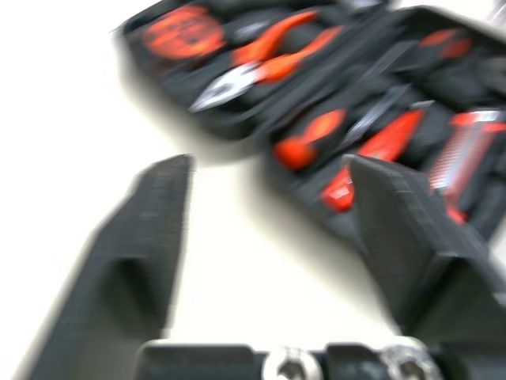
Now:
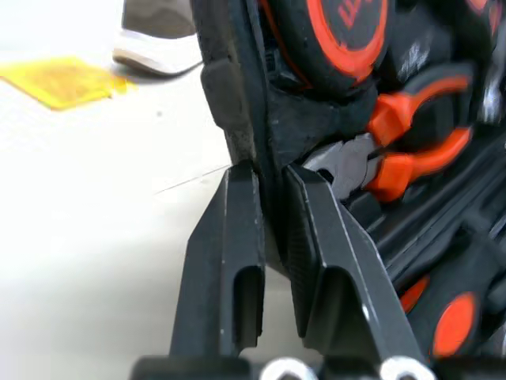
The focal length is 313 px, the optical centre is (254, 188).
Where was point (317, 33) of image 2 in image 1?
out of view
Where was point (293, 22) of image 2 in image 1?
out of view
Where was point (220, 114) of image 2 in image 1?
moved
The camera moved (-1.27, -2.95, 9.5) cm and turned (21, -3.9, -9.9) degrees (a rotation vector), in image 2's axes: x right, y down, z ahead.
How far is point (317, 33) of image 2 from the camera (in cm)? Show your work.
In image 1: out of view, so can't triangulate
Depth by eye ≈ 8.5 cm
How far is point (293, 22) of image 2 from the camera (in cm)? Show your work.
In image 1: out of view, so can't triangulate
Depth by eye ≈ 8.1 cm
